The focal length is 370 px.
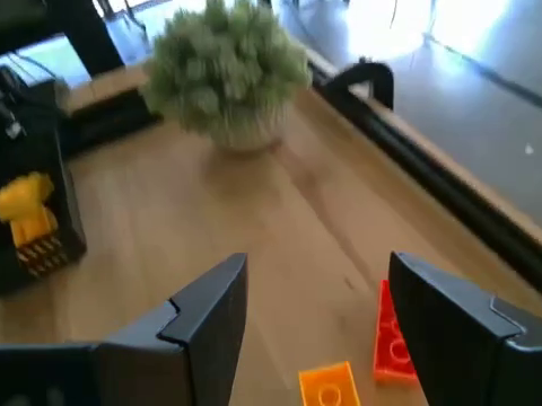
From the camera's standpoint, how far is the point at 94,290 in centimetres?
32.3

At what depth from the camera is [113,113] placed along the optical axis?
0.49 m

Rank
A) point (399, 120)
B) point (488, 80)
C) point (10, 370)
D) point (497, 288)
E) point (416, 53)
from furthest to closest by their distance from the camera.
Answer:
point (416, 53)
point (488, 80)
point (399, 120)
point (497, 288)
point (10, 370)

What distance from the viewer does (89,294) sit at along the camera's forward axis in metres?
0.32

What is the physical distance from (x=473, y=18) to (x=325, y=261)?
2.50m

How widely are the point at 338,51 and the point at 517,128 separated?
3.658ft

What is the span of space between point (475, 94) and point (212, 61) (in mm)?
1786

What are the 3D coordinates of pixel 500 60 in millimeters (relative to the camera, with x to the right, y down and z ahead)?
(1198, -745, 1838)

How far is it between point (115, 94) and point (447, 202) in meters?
0.47

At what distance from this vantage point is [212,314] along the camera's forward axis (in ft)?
0.23

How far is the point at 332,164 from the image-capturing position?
0.37 meters

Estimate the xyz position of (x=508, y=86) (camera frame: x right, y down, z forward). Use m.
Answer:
(1.145, -0.563, 1.696)

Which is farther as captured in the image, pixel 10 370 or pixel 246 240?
pixel 246 240

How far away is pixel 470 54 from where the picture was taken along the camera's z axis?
6.295ft

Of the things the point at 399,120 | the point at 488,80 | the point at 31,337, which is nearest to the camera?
the point at 31,337

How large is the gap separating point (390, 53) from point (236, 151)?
1988mm

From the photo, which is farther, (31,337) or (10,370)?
(31,337)

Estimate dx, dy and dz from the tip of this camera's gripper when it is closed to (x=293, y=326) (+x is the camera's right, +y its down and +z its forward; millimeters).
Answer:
(1, 72, 159)

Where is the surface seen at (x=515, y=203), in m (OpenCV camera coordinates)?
(0.891, 0.002, 1.284)

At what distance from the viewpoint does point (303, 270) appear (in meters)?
0.30

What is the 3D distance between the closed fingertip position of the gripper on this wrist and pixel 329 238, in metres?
0.21

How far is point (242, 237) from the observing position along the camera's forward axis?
1.084ft

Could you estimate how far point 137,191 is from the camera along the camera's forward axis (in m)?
0.40

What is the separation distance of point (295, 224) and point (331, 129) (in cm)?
13.5

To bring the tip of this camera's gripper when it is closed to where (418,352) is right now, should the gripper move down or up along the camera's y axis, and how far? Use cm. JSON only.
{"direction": "down", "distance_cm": 1.8}

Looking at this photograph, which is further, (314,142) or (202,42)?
(314,142)

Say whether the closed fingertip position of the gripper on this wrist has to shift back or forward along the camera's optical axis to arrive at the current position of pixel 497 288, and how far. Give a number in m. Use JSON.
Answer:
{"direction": "forward", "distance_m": 0.146}
